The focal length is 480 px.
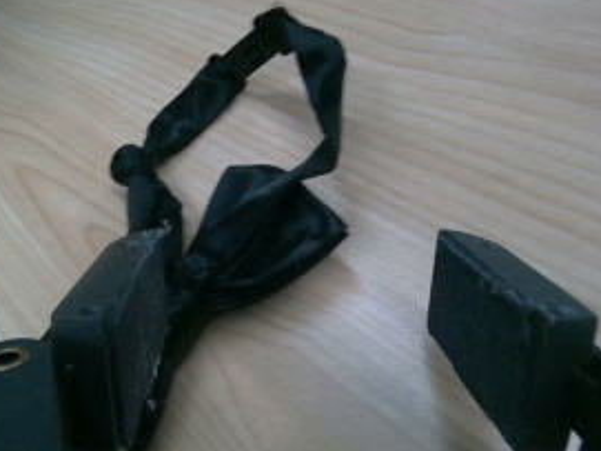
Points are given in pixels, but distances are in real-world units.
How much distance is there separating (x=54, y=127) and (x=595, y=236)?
18.4 centimetres

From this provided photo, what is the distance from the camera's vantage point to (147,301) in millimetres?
81

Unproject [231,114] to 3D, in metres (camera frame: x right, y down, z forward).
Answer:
(-0.024, -0.039, 0.169)

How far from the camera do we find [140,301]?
7.8cm

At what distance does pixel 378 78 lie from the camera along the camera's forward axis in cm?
16.6

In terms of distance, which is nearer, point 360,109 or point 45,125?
point 360,109

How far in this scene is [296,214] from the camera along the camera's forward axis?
124 mm

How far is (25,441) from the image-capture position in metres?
0.049

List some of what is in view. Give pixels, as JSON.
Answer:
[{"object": "bow tie", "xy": [253, 234]}]

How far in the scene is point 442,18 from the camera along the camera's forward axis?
17.7 cm

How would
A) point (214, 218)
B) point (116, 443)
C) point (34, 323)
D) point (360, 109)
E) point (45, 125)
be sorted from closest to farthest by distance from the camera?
point (116, 443) < point (214, 218) < point (34, 323) < point (360, 109) < point (45, 125)

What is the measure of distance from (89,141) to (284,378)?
11.8 cm

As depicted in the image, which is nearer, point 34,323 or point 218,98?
point 34,323

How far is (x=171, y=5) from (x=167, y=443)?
7.34 inches

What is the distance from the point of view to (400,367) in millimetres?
111

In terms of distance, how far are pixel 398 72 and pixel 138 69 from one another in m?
0.103

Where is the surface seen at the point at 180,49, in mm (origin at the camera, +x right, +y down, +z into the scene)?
(-49, -72, 196)

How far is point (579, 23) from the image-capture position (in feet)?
0.536
